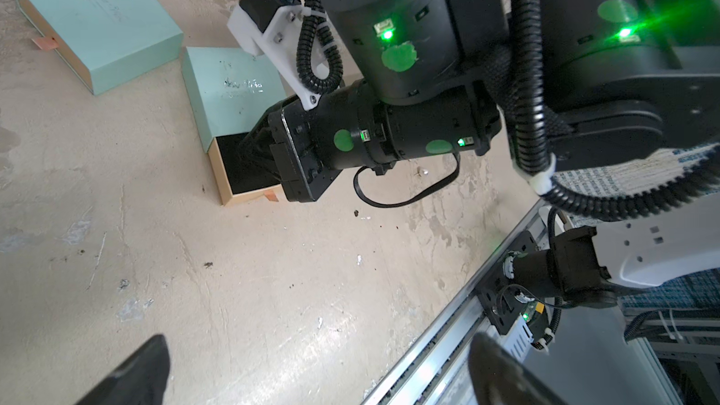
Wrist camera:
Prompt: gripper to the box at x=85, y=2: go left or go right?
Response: left

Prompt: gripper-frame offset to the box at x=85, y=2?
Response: 185 mm to the left, 92 mm up and 209 mm forward

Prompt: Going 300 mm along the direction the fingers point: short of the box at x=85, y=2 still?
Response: nope

